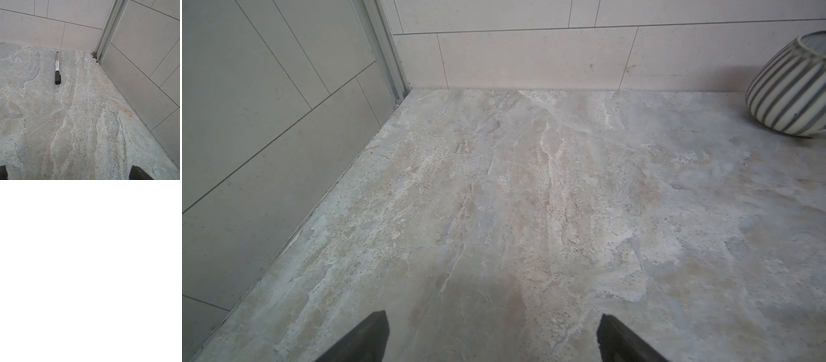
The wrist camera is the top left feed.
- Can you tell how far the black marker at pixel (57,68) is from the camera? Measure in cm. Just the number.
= 32.1
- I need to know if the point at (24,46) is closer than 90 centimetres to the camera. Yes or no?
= Yes.
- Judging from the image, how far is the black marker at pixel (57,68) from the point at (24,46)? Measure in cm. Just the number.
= 14.1
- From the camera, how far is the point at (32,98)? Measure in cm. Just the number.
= 23.0
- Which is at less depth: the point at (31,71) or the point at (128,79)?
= point at (31,71)
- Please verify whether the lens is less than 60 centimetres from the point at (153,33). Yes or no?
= Yes.
